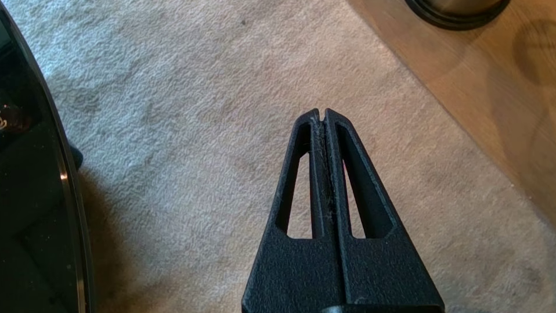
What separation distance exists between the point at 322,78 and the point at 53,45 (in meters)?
0.517

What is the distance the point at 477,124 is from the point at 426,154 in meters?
0.116

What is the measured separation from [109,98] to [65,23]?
0.180m

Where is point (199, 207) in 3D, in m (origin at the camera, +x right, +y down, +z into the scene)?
(-0.138, 0.090, 0.680)

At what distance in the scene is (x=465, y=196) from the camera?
2.207 feet

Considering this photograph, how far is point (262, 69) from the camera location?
0.713 meters

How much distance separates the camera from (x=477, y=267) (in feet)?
2.149

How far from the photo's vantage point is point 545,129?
2.264ft

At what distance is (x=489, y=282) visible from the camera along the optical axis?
65.1cm

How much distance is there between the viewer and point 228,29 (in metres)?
0.725

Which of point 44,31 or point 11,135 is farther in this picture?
point 44,31

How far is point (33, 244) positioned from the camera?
24.5 cm

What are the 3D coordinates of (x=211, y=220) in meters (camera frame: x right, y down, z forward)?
(-0.117, 0.114, 0.676)

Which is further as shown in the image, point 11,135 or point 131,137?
point 131,137

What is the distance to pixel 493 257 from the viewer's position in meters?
0.657

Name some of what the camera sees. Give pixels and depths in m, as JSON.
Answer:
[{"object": "grey rug", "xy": [219, 103], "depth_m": 0.705}]

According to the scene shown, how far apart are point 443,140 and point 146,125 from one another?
0.545 meters

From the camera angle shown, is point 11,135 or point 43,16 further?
point 43,16
